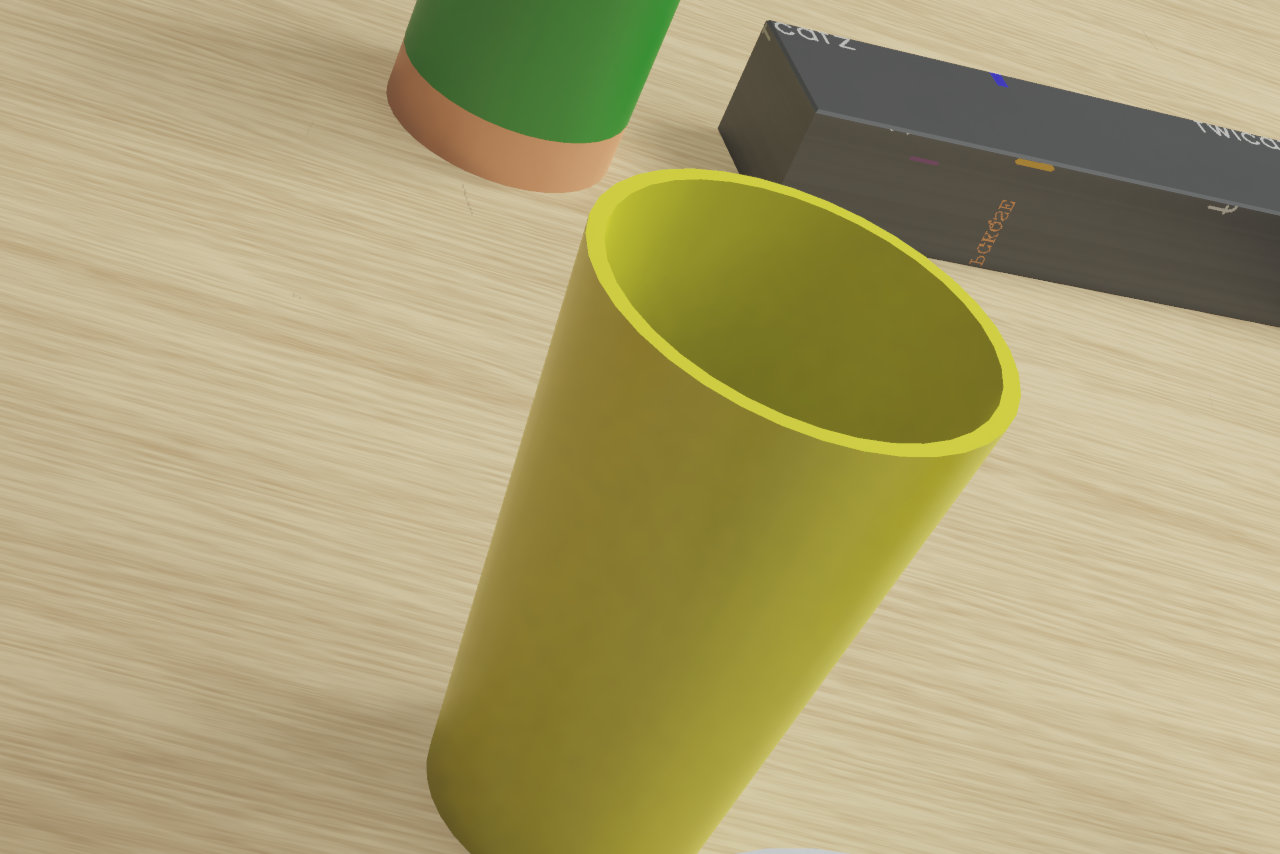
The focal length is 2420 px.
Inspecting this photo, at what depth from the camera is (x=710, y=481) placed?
35.0 centimetres

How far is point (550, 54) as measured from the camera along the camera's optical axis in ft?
1.893

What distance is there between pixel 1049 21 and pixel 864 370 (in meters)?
0.451

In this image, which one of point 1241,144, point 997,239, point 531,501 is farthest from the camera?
point 1241,144

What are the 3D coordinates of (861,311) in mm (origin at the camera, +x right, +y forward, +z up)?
(37, 404, 19)

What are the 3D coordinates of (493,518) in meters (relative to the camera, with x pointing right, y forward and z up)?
(-0.030, 0.488, -0.018)

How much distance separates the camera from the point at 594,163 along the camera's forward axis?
1.990ft

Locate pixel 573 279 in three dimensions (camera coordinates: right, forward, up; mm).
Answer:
(-10, 367, 22)

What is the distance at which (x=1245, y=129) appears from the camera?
2.668 ft

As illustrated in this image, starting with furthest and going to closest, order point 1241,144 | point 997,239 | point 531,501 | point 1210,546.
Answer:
point 1241,144
point 997,239
point 1210,546
point 531,501

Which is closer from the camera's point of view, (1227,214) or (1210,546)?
(1210,546)

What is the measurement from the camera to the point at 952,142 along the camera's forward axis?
0.628 metres

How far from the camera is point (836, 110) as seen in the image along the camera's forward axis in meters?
0.615

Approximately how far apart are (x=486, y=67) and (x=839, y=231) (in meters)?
0.201

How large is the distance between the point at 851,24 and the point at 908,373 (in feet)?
1.244

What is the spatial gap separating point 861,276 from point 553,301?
170mm

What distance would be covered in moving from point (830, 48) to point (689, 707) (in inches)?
12.05

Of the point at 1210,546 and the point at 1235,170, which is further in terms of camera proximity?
the point at 1235,170

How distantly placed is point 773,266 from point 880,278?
0.059ft

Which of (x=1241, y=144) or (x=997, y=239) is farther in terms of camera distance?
(x=1241, y=144)

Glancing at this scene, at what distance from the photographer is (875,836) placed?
0.454 meters

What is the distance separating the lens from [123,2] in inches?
23.62

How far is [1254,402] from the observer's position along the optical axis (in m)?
0.655
